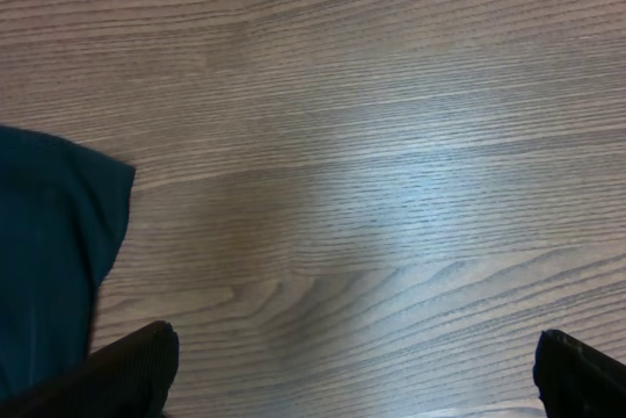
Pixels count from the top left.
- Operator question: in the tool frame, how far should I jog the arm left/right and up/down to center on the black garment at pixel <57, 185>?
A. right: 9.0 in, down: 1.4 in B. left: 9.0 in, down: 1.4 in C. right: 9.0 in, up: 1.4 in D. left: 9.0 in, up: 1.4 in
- B
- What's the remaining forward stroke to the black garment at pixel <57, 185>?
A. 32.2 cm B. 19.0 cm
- B
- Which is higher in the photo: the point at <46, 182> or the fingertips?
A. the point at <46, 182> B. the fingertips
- A
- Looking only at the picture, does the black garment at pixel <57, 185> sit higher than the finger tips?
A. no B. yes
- B
